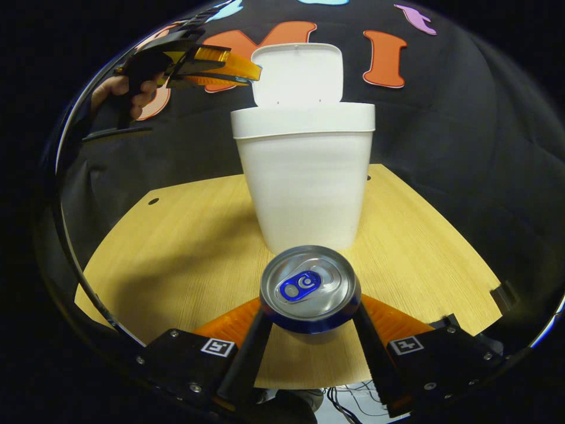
### Of the desk located at (178, 247) and the bin located at (306, 177), which lies nearer to the camera?
the bin

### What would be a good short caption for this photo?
Gripper holding a can by an open white bin

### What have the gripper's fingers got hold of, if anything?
A drink can

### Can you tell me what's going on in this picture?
A gripper with orange fingers holds a drink can above a light wooden table, facing a white container with its lid open, with a dark backdrop behind.

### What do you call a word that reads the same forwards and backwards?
It's called a palindrome.

